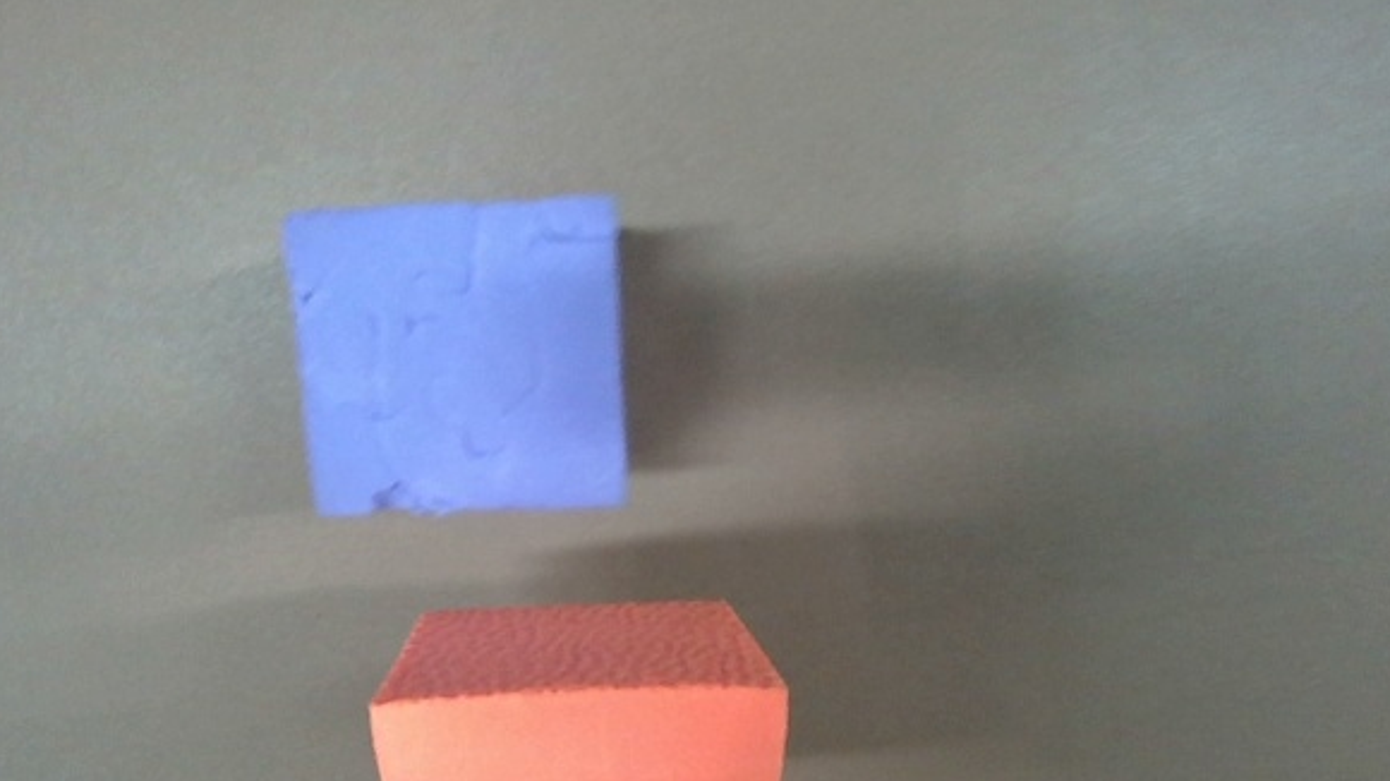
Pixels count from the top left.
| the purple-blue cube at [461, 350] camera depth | 7.0 in. |
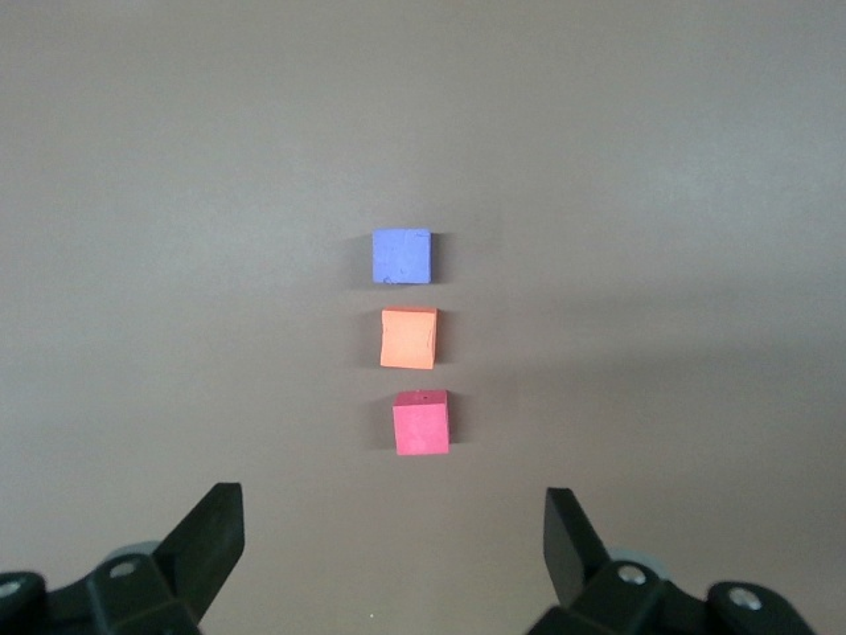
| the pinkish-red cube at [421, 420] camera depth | 22.9 in. |
